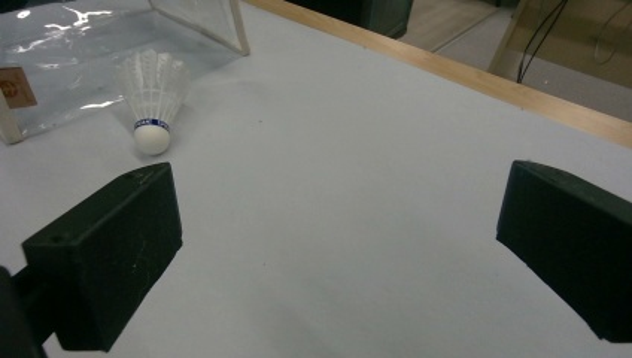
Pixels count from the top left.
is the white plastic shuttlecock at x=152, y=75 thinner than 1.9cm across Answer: No
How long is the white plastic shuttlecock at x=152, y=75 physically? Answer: ~7.0cm
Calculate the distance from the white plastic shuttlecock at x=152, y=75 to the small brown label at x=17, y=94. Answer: ~10.3cm
